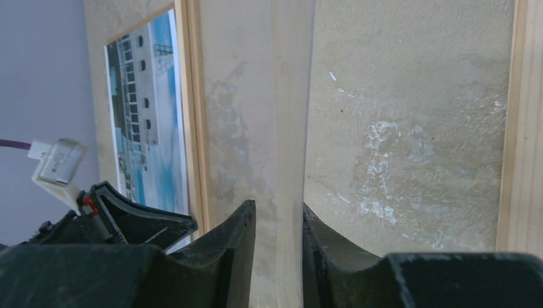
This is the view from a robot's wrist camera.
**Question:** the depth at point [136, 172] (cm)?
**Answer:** 53 cm

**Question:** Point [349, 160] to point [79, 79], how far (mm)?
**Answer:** 719 mm

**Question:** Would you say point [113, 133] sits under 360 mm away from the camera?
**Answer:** Nope

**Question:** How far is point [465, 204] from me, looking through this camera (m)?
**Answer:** 0.17 m

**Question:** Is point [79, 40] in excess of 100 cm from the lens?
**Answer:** Nope

